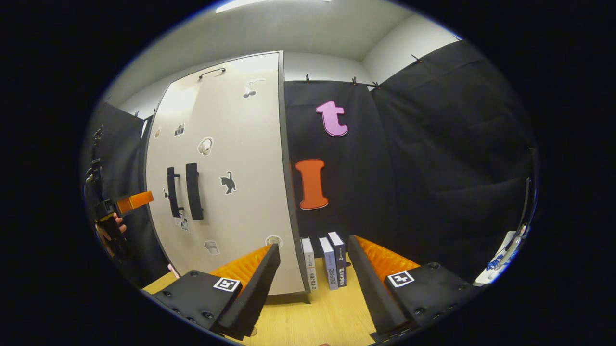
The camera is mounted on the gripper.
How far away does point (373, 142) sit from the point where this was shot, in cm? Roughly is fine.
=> 101 centimetres
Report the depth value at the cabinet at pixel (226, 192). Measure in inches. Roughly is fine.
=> 14 inches
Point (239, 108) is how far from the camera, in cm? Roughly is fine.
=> 37 centimetres
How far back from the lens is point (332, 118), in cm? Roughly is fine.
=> 102 centimetres
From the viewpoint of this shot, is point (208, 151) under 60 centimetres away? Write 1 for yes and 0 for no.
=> 1
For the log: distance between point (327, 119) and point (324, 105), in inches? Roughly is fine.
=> 6 inches
